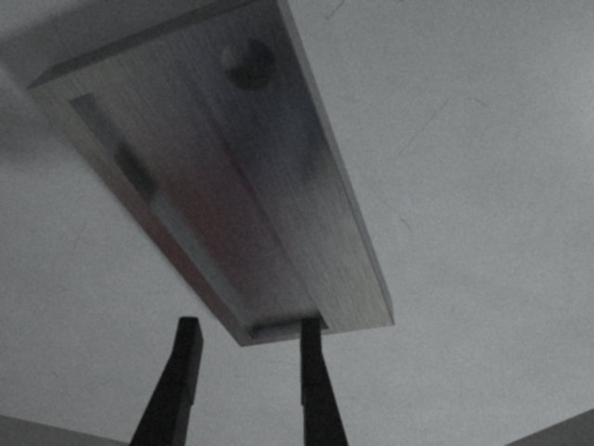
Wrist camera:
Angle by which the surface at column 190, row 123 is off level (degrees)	0
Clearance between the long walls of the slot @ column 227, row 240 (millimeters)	38
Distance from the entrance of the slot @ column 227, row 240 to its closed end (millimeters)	5
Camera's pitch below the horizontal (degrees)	46
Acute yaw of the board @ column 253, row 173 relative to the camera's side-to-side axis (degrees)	70
